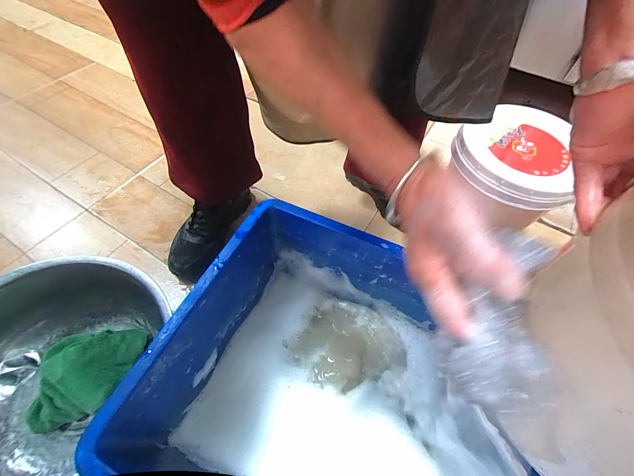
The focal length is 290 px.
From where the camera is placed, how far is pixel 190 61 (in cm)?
41.2

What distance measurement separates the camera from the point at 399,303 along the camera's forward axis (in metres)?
0.500

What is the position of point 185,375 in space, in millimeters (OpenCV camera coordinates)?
(-174, 183, 383)

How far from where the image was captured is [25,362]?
504mm

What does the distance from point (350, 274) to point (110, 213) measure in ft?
2.044

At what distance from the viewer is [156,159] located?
2.709 feet

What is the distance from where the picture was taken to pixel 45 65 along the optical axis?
107.8 centimetres

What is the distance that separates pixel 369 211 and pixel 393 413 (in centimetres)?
44.4

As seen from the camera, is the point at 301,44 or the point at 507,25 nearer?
the point at 301,44

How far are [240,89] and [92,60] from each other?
105.1cm

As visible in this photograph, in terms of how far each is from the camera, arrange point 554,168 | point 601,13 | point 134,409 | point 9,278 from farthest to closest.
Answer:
point 554,168 → point 9,278 → point 134,409 → point 601,13

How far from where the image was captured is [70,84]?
1.003 m

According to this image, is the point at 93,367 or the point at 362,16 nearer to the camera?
the point at 362,16

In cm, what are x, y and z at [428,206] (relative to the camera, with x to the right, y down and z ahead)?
(7.5, -2.1, 19.5)

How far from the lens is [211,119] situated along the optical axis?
0.481m

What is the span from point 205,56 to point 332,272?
0.383 meters

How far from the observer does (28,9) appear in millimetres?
1325

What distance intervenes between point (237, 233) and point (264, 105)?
238 mm

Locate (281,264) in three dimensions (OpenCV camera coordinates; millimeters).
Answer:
(-69, 53, 571)

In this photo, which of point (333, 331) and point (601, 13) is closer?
point (601, 13)

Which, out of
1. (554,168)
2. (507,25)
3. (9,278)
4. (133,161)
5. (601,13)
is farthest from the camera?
(133,161)

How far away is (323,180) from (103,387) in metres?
0.637

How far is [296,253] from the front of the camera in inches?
20.26
